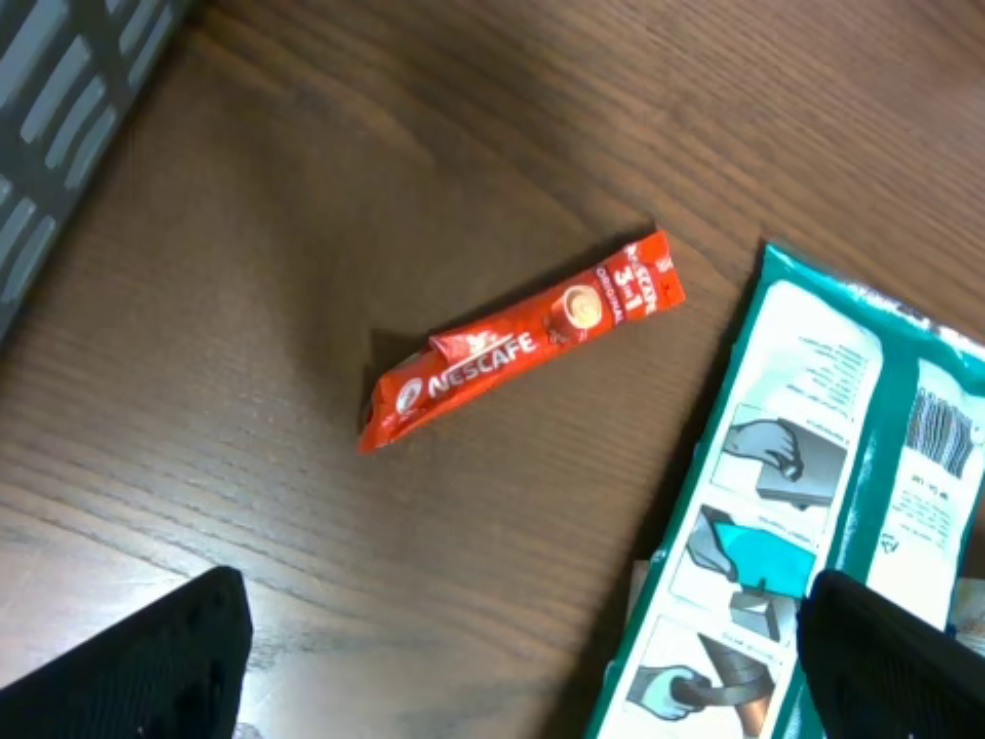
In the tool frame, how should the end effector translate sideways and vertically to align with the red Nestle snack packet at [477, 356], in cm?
Left: 1.6 centimetres, down: 3.8 centimetres.
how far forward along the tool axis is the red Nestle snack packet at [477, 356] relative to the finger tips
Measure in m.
0.167 metres.
